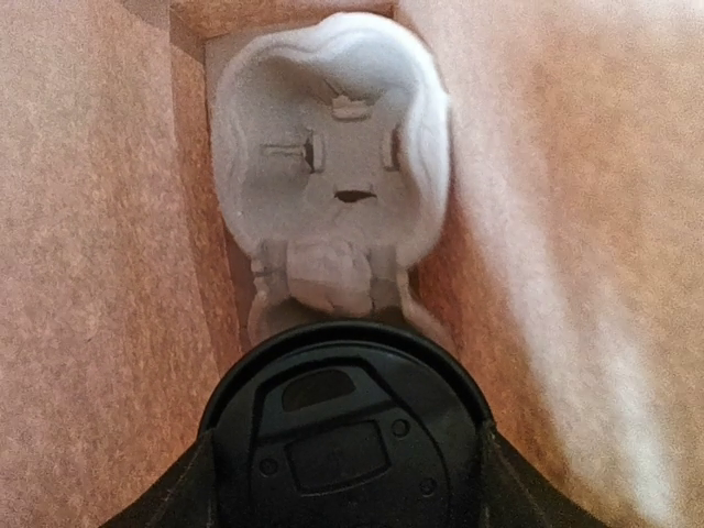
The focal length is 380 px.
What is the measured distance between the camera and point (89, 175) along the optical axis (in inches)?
4.14

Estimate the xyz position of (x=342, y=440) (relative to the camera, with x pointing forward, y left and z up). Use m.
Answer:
(0.079, 0.000, -0.040)

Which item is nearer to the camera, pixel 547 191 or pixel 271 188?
pixel 547 191

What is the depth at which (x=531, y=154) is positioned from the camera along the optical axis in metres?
0.088

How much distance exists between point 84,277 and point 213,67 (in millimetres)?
154

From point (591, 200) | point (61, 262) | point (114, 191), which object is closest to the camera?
point (591, 200)

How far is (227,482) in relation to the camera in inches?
2.95

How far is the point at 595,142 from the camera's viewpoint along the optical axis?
0.212 feet

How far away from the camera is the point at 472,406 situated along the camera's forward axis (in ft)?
0.279

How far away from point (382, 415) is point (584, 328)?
0.165 ft

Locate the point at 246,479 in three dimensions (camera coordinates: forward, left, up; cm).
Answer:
(7.5, 2.2, -5.0)

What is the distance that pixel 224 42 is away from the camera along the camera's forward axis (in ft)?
0.635

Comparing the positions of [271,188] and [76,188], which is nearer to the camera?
[76,188]

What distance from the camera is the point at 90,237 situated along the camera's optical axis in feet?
0.343

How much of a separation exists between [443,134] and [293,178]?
0.069m

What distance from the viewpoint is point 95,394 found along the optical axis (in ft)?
0.314
